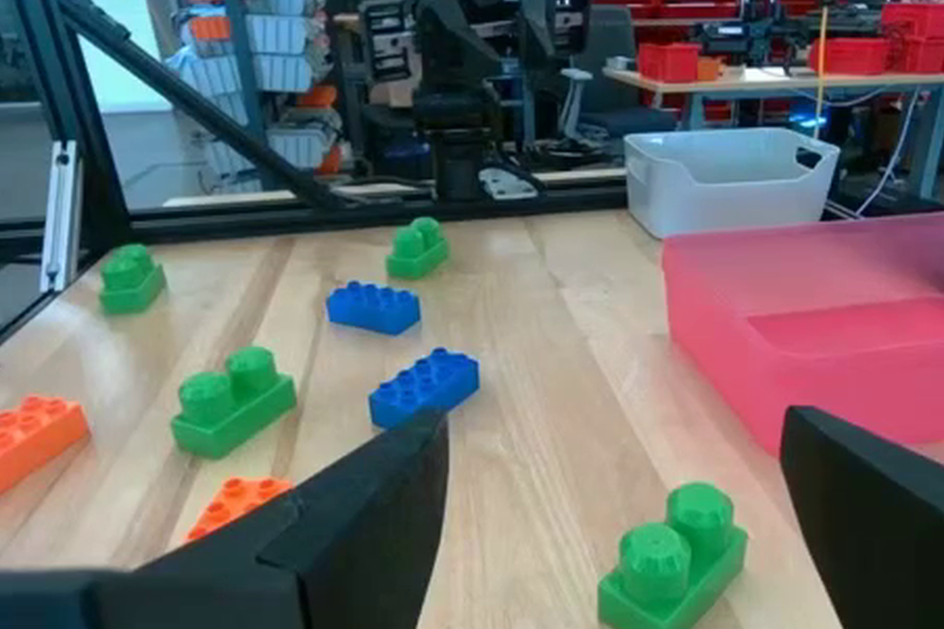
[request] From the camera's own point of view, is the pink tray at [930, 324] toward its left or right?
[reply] right
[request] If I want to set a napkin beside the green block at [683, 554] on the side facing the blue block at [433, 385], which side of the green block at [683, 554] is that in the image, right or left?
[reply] left
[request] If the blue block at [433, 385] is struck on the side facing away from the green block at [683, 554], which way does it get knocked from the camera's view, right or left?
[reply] right
